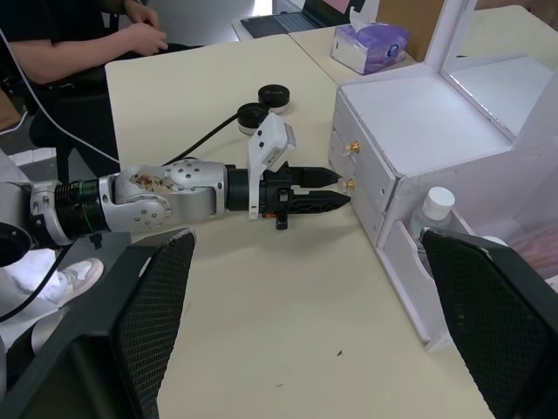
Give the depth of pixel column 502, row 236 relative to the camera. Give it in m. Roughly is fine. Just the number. 0.39
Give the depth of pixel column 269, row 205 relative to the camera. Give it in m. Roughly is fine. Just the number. 0.35
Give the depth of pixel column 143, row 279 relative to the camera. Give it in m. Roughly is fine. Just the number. 0.07
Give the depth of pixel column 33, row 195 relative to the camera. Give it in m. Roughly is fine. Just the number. 0.31
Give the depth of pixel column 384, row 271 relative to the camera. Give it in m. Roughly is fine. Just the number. 0.37
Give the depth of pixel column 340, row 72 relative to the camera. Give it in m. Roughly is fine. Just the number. 0.65
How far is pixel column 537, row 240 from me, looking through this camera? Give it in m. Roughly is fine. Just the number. 0.31
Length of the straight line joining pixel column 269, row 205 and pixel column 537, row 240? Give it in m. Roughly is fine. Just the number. 0.25
